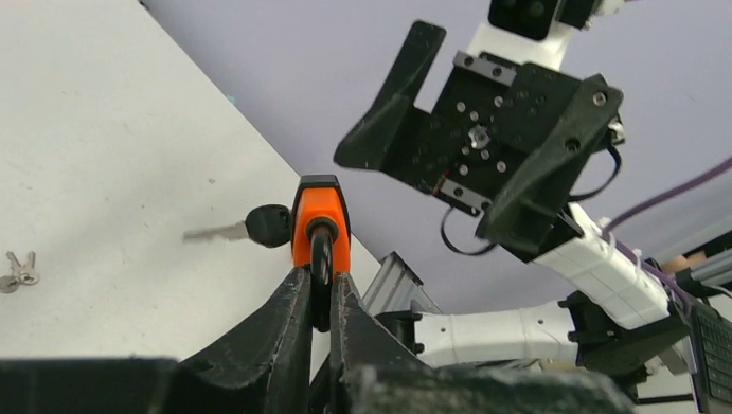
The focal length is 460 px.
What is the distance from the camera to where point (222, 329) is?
583mm

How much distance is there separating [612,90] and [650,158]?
1.913 ft

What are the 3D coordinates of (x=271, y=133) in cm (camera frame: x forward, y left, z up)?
(91.4, 18.9, 14.5)

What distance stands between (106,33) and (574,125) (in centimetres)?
76.2

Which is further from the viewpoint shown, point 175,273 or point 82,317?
point 175,273

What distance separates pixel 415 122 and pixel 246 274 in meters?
0.435

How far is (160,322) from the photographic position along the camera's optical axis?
1.747 feet

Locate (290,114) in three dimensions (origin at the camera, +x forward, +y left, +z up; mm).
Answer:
(882, 146, 176)

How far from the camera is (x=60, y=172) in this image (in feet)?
1.803

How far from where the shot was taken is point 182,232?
62.5 cm

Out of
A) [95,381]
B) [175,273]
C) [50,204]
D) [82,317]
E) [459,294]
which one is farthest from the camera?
[459,294]

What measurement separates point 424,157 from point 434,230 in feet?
1.948

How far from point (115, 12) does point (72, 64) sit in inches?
7.02

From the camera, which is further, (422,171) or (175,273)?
(175,273)

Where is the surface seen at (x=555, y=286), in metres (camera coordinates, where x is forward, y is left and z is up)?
(0.859, -0.348, -0.147)

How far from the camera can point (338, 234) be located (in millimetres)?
168

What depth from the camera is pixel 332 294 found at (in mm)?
132

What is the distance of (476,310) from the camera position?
936 millimetres

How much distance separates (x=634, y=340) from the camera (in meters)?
0.507

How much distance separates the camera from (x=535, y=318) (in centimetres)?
57.1

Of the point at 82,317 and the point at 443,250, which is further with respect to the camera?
the point at 443,250

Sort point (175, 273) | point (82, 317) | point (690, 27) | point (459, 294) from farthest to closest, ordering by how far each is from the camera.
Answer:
point (459, 294) > point (690, 27) > point (175, 273) > point (82, 317)

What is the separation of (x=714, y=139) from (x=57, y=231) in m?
0.907
